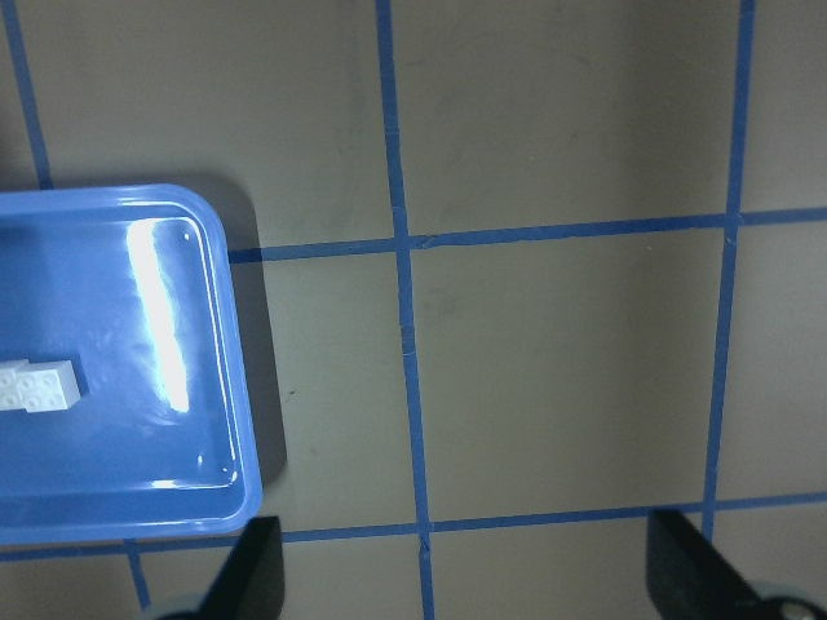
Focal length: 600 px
Fingertips to the block at 47,386, what's the distance?
=> About 397 mm.
